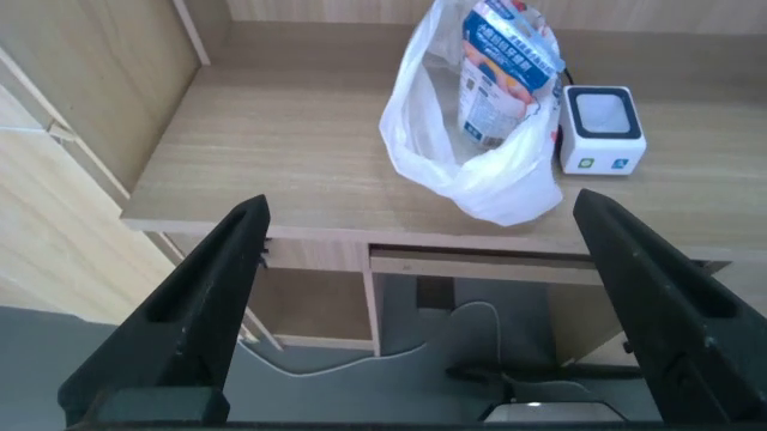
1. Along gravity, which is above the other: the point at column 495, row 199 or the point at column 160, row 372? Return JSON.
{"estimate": "point at column 160, row 372"}
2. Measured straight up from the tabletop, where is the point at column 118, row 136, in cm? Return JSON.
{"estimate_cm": 3.9}
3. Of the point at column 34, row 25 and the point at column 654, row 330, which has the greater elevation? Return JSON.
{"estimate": "point at column 654, row 330"}
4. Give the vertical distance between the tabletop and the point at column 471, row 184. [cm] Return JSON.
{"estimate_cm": 8.0}
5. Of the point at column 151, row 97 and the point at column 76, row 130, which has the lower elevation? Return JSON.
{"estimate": "point at column 151, row 97"}
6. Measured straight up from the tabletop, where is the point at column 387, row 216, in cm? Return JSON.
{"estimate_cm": 0.0}
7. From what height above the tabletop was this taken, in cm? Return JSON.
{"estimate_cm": 41.1}
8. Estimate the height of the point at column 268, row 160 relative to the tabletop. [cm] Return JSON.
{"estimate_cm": 0.0}
